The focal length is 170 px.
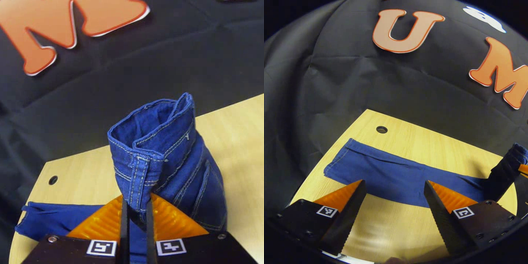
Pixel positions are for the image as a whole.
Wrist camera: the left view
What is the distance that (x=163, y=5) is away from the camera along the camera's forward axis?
250 mm

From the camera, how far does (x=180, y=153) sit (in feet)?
0.461

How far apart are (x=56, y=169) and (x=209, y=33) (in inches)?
32.05

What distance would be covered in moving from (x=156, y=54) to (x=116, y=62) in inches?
3.90

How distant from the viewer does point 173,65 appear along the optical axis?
0.376 metres

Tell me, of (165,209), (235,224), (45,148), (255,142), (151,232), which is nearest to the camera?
(151,232)

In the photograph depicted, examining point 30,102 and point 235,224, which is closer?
point 235,224

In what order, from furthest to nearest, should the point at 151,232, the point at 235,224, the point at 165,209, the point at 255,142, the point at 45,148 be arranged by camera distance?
1. the point at 45,148
2. the point at 255,142
3. the point at 235,224
4. the point at 165,209
5. the point at 151,232

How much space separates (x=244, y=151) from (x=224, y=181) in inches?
4.30

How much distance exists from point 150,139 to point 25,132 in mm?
639

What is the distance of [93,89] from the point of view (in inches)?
16.95

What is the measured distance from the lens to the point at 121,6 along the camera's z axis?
0.825ft

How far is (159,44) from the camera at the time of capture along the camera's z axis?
0.330 m

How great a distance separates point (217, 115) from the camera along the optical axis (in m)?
0.516

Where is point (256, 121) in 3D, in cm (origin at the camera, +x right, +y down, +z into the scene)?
(38.4, -3.2, 40.4)

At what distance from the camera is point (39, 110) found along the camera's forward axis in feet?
1.602

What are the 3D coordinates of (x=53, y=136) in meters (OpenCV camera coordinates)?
(-0.305, 0.022, 0.597)

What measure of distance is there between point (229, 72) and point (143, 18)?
290 mm

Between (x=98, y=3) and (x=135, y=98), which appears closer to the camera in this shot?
(x=98, y=3)

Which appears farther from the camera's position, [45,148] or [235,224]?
[45,148]

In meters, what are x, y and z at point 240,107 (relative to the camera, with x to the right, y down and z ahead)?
(0.379, -0.091, 0.483)

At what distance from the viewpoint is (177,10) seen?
0.259 metres

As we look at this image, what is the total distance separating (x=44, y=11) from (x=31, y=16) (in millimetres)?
37
